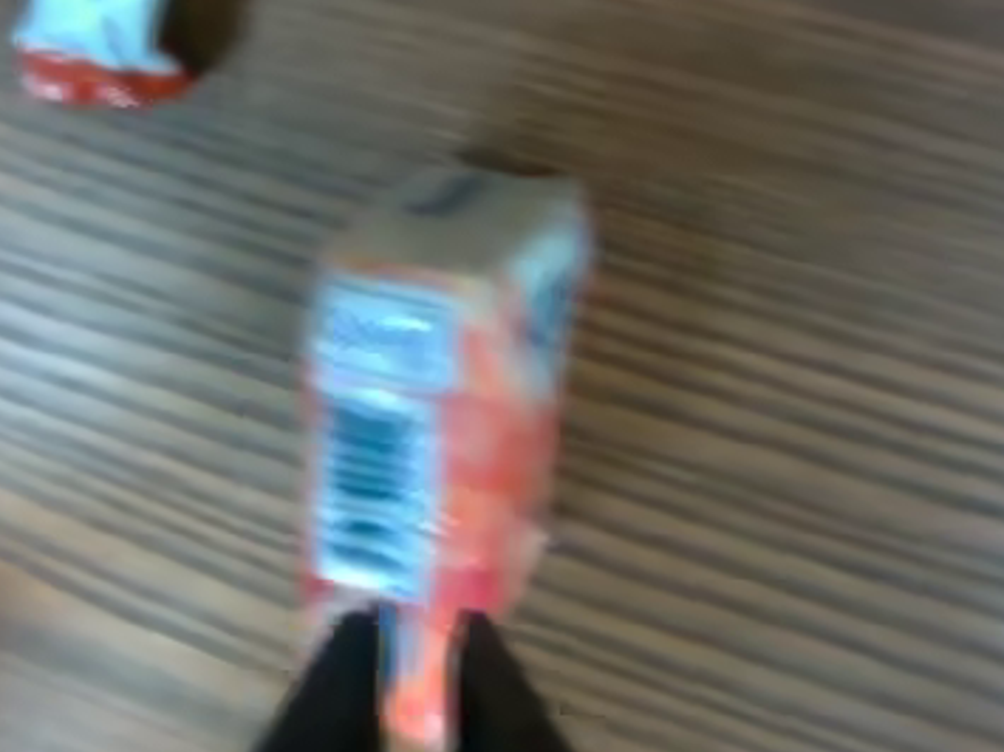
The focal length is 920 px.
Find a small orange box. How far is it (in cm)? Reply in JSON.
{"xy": [453, 278], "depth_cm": 10.7}
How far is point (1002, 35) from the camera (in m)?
0.124
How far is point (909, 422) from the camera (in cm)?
14.7
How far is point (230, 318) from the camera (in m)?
0.179
